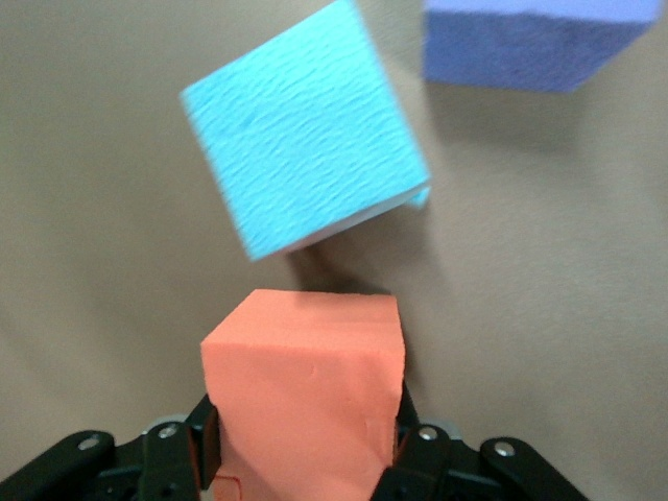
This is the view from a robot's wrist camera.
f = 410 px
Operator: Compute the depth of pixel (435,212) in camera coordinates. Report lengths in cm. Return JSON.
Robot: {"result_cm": 17.3}
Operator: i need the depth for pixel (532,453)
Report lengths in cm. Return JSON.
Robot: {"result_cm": 10.5}
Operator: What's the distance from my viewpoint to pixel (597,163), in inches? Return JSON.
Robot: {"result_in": 6.3}
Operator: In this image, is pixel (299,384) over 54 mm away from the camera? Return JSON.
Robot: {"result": true}
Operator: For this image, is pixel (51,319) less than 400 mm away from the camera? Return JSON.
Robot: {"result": true}
